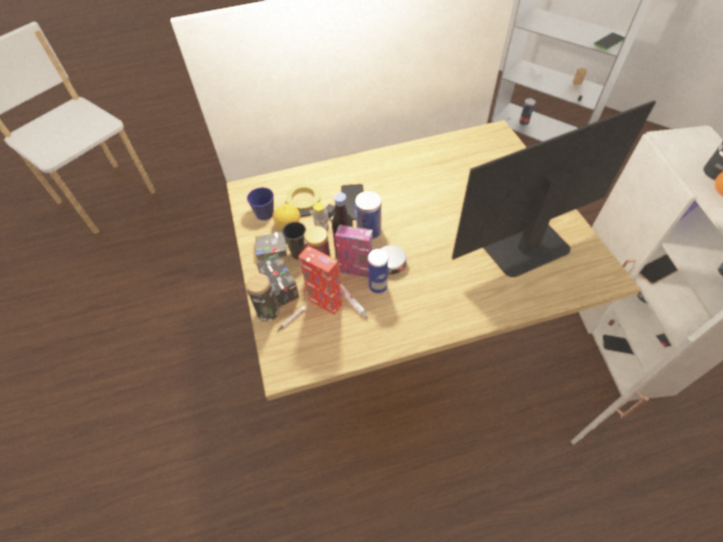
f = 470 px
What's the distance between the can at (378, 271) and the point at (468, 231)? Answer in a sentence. That's roughly 25cm.
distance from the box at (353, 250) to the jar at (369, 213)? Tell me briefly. Best guess: 14cm.
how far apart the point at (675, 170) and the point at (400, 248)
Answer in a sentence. That's roughly 88cm.
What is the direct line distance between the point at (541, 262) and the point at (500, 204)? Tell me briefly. Close to 28cm.
